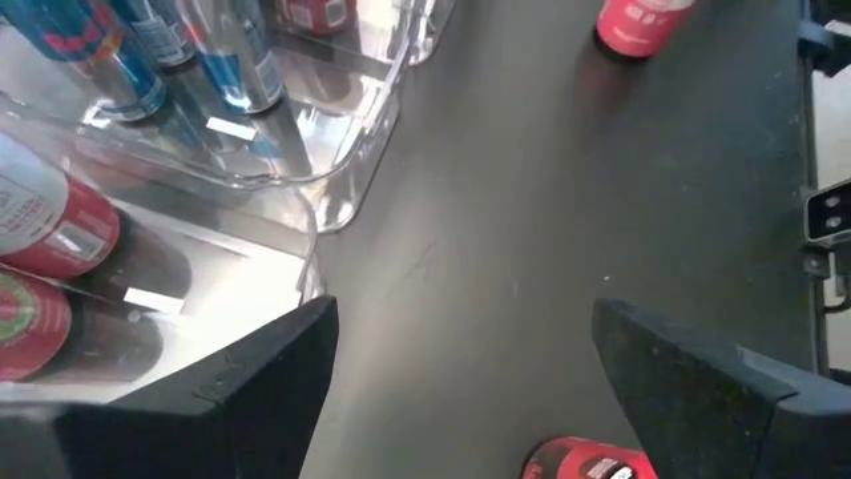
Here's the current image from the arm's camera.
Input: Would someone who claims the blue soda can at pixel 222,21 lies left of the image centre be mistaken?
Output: No
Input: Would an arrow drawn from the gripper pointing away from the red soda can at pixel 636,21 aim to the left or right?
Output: Left
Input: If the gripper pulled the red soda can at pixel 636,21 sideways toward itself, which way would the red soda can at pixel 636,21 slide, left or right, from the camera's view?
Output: Left
